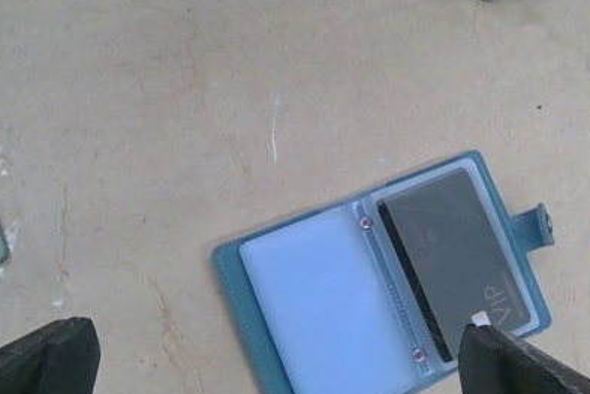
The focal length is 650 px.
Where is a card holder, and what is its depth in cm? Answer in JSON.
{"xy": [330, 318], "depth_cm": 31.2}
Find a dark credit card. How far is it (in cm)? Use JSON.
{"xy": [435, 217], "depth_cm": 33.1}
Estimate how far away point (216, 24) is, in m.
0.333
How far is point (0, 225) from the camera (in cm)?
29.1
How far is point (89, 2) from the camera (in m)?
0.317
